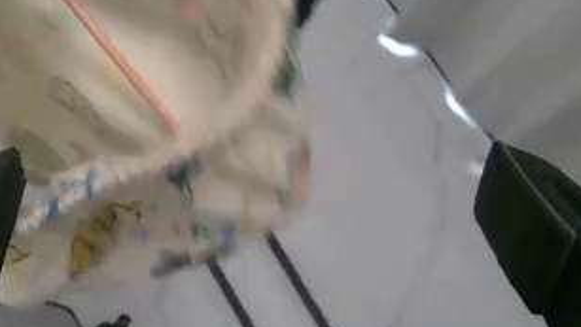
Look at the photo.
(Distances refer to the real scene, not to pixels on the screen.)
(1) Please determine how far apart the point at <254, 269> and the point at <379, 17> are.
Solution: About 0.83 m.
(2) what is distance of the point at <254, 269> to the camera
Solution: Around 1.23 m.
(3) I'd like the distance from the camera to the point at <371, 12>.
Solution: Maybe 1.72 m.
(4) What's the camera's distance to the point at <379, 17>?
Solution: 1.71 m from the camera.
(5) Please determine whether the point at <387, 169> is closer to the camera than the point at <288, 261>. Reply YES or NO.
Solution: NO
